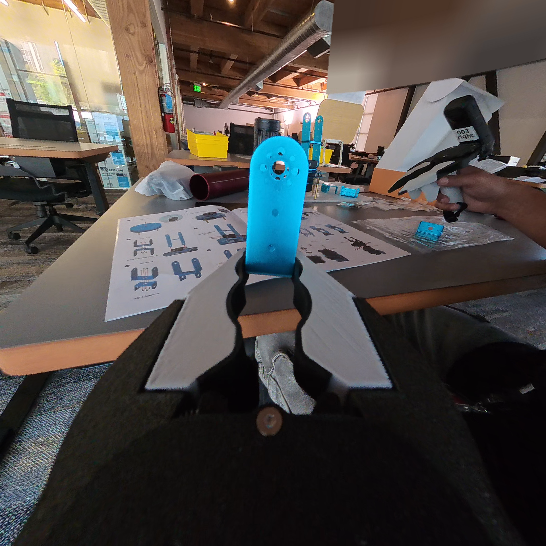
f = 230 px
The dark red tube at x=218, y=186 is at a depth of 560 millimeters.
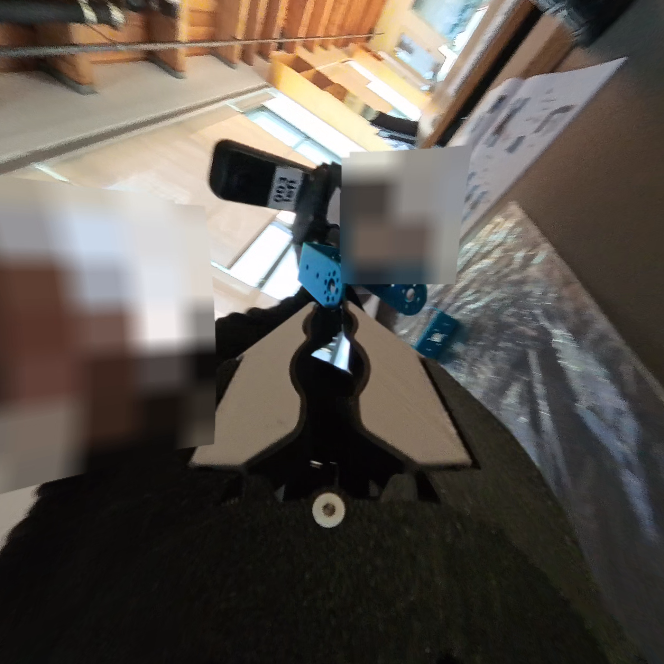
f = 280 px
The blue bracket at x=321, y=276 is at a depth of 155 millimeters.
